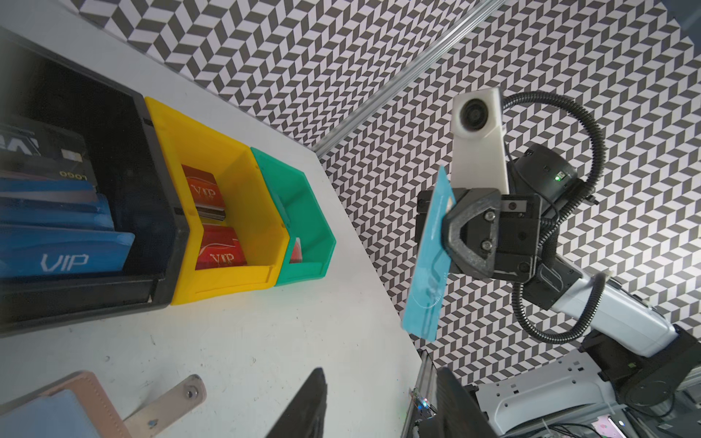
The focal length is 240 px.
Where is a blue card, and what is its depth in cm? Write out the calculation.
Location: (427, 289)
Edges: (418, 336), (448, 180)
Span in pixels = sqrt((448 - 418)**2 + (336 - 180)**2) = 159 px
Real span ~ 9.0 cm
Distance = focal length * real span / span in pixels = 240 * 9.0 / 159 = 13.6 cm
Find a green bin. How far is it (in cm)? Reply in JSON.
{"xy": [286, 180], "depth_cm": 44.2}
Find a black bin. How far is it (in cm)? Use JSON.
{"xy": [96, 99], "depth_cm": 21.2}
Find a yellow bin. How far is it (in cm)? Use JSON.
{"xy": [193, 145], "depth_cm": 29.3}
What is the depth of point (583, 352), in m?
0.40
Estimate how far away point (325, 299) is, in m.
0.47
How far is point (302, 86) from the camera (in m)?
0.63
